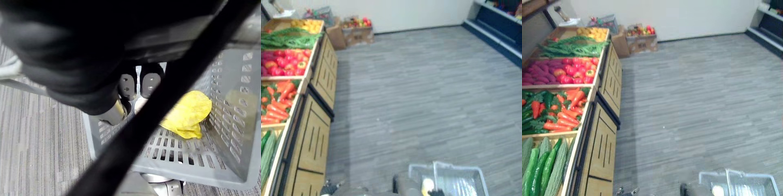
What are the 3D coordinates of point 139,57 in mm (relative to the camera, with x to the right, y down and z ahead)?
(7, -26, 71)

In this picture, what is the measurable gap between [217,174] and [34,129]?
3.272 feet

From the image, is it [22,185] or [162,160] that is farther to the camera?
[22,185]

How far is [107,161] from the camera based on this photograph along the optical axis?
0.09 metres

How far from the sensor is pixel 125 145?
0.290ft

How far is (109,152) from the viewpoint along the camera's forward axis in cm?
8.9

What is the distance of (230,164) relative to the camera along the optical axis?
0.630 feet

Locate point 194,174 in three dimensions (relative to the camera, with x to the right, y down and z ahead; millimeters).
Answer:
(105, 113, 194)

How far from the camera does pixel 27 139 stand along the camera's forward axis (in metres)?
0.82

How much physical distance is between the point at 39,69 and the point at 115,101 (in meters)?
0.05

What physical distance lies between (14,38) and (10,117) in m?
1.22

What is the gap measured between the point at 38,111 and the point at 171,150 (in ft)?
3.10

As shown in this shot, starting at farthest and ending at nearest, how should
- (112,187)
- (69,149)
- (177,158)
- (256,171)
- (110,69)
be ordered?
(69,149) > (177,158) > (256,171) > (112,187) > (110,69)

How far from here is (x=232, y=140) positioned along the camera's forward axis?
0.634 feet

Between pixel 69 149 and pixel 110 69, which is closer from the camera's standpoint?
pixel 110 69

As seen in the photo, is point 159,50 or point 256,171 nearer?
point 159,50

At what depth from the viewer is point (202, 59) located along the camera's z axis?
2.89 inches

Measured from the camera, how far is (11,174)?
770mm

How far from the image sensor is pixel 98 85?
0.07 m

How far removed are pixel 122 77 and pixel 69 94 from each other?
1.52 inches

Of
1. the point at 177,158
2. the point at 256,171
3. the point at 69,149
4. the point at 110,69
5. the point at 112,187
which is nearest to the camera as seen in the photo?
the point at 110,69

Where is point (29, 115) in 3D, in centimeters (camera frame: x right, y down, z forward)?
(-70.0, 8.6, 88.0)

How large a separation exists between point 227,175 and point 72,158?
0.71 m
